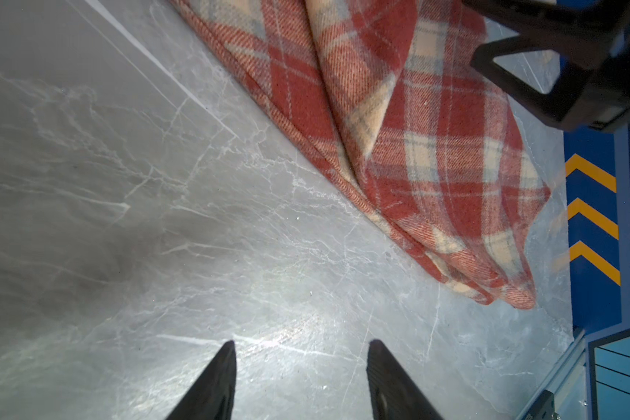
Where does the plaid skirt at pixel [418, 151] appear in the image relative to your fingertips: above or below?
Above.
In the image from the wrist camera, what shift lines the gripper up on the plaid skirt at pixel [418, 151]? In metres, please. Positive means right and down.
[+0.104, -0.037]
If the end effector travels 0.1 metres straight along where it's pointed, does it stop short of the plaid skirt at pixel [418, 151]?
Yes.
